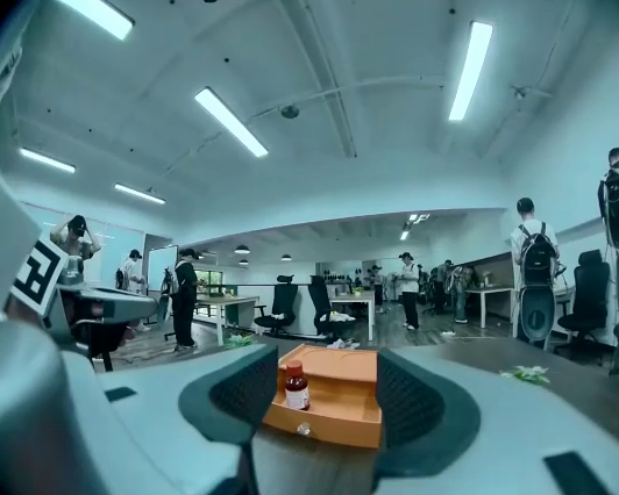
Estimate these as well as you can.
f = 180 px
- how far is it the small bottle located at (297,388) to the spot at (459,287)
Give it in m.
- 4.29 m
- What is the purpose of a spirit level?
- A spirit level is used to check whether a surface is perfectly horizontal or vertical.
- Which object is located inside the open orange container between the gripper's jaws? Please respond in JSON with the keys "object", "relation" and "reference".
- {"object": "small brown bottle with a red cap", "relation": "in", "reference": "open orange container"}
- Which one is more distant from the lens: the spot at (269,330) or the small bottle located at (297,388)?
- the spot at (269,330)
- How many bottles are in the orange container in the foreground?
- There is one bottle in the orange container.
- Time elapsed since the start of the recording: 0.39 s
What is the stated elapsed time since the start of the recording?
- The stated elapsed time is 0.39 s.
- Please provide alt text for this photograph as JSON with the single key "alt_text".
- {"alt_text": "Wide-angle view from a gripper in a spacious room with desks, office chairs and several people in the background."}
